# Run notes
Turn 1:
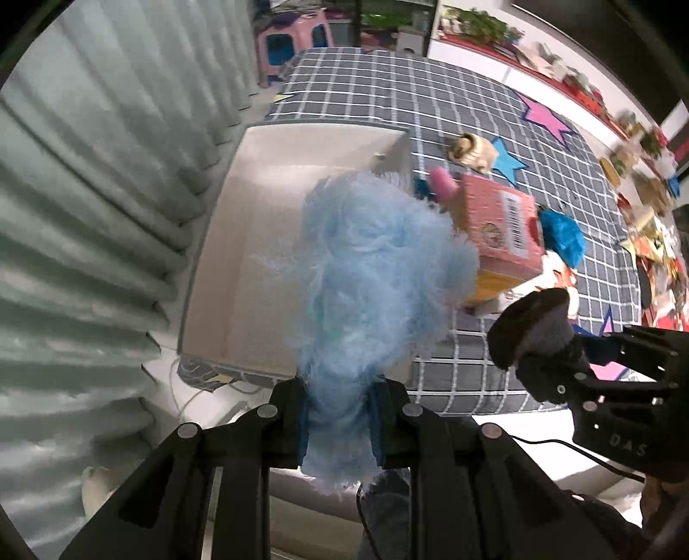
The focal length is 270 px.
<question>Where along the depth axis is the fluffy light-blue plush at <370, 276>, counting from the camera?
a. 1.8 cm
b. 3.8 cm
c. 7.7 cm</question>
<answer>c</answer>
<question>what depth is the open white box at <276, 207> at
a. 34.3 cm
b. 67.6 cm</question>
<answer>a</answer>
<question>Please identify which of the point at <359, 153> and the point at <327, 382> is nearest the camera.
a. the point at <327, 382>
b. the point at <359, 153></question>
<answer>a</answer>
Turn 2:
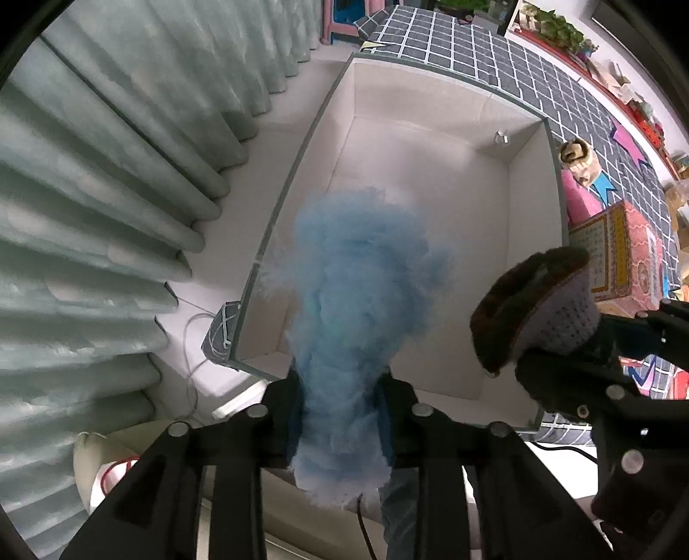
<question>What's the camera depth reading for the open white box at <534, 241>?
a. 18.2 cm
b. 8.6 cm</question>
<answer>a</answer>
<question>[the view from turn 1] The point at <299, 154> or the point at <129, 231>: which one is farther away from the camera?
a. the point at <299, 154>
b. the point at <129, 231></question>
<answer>b</answer>
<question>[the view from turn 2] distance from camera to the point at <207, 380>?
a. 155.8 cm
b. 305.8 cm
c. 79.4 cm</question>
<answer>c</answer>
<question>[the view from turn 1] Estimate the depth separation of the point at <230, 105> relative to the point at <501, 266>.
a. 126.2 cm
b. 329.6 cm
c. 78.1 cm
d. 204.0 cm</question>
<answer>c</answer>
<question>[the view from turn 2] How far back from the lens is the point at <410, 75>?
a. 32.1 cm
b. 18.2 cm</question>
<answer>b</answer>
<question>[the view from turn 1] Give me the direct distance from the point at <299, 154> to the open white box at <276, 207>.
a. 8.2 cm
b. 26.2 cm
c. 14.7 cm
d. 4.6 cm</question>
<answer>a</answer>
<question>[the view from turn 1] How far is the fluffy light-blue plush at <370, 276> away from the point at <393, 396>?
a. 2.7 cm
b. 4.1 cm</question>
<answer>b</answer>
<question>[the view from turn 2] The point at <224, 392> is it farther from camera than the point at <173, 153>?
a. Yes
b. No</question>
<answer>a</answer>
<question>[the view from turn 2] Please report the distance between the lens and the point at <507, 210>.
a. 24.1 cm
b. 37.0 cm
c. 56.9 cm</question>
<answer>a</answer>
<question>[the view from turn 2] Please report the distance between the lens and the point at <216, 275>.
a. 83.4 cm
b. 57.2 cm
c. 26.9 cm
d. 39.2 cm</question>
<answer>a</answer>
